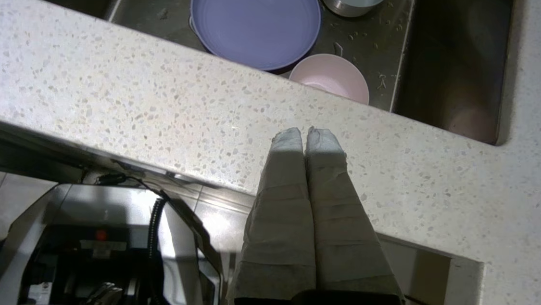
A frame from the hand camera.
For this image, determine the depth of the counter at [165, 105]. No need to be exact. Write numbers in words.
twenty-three centimetres

For this image, determine the depth of the surface at [462, 72]. No need to be exact. Write numbers in words.
thirty-five centimetres

For this image, determine the depth of the surface at [414, 211]. No need to be exact. Write numbers in words.
twenty-three centimetres

